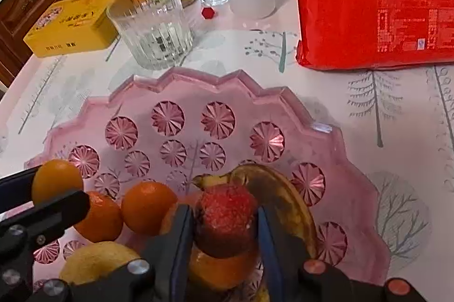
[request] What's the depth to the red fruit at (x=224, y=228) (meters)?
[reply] 0.109m
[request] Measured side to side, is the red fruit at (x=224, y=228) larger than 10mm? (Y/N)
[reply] Y
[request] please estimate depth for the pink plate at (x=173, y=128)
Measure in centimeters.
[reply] 23.3cm
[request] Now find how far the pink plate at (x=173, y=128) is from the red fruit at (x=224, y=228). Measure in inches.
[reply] 5.5in
